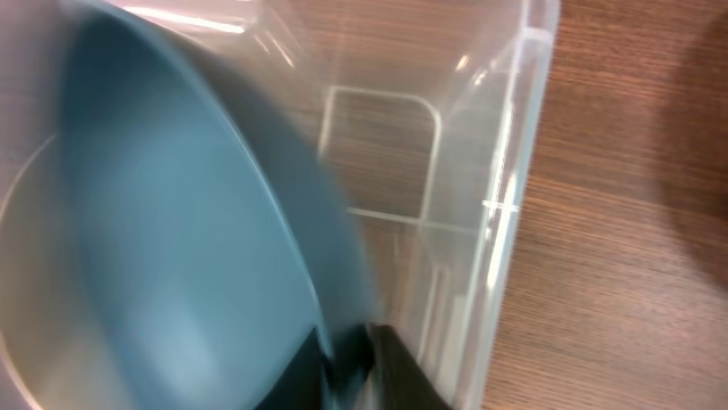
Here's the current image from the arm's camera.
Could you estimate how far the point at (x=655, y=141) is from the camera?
21.2 cm
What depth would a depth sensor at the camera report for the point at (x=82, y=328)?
18.3 cm
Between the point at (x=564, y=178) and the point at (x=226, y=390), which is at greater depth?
the point at (x=564, y=178)
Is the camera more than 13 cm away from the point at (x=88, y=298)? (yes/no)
yes
